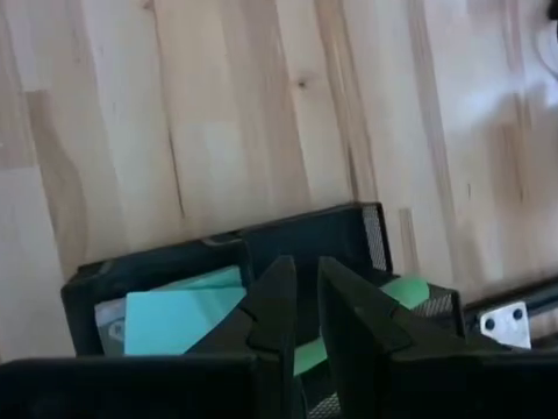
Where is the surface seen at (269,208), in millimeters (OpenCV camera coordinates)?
(-7, -1, 283)

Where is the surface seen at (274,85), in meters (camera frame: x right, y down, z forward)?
(-0.003, -0.093, 0.282)

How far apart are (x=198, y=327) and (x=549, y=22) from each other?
41.6 centimetres

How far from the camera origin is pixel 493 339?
0.287 metres

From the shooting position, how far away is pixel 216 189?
0.272m

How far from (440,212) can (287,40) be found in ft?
0.623

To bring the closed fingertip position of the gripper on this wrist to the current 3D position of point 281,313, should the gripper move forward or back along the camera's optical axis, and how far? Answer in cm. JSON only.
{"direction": "back", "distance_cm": 3.8}

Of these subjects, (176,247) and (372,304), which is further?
(176,247)

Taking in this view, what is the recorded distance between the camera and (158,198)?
0.261m

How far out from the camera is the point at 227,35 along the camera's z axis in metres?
0.272

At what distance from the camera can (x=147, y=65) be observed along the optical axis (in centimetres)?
25.7

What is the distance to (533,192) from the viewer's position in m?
0.355

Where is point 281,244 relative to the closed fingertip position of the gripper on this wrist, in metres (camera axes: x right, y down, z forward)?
(-0.008, 0.007, 0.161)

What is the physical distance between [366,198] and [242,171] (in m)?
0.103

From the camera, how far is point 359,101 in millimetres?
302

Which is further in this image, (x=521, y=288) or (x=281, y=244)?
(x=521, y=288)

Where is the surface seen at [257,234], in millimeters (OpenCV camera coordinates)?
(-15, 17, 265)

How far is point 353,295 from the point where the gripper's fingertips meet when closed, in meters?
0.029

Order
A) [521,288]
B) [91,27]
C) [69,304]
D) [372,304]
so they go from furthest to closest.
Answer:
[521,288] > [91,27] > [69,304] > [372,304]

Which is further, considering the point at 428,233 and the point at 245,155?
the point at 428,233

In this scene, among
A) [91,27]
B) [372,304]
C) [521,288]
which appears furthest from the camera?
[521,288]

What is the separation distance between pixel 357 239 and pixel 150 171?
0.517ft

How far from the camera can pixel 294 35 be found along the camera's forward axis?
0.286 m

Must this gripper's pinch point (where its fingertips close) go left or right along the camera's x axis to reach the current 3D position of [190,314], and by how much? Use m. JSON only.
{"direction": "left", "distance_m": 0.064}

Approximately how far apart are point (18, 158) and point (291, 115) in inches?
7.30

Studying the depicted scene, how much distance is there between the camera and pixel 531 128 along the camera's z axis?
1.160 ft

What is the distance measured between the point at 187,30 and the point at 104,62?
2.40 inches
